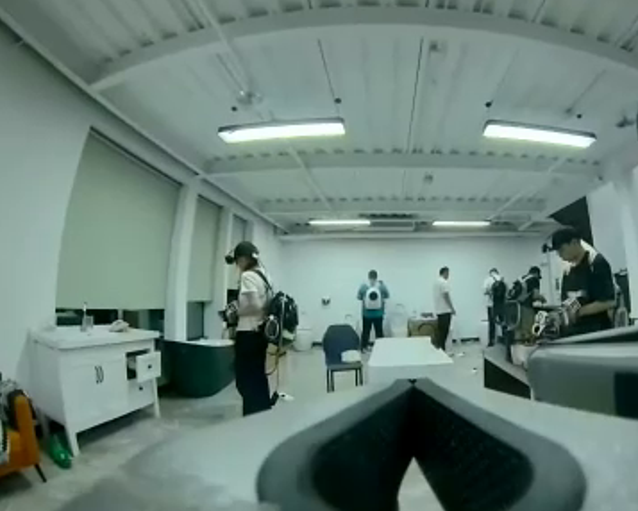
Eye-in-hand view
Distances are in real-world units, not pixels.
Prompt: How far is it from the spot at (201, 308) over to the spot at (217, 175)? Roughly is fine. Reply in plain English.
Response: The real-world distance between the spot at (201, 308) and the spot at (217, 175) is approximately 1.9 meters.

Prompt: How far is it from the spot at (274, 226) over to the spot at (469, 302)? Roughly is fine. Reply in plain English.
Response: The real-world distance between the spot at (274, 226) and the spot at (469, 302) is approximately 4.1 meters.

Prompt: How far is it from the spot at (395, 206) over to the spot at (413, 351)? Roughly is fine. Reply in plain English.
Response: The real-world distance between the spot at (395, 206) and the spot at (413, 351) is approximately 2.6 meters.

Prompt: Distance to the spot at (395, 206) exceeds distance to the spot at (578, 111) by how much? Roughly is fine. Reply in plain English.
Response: The depth of the spot at (395, 206) exceeds that of the spot at (578, 111) by 2.8 meters.

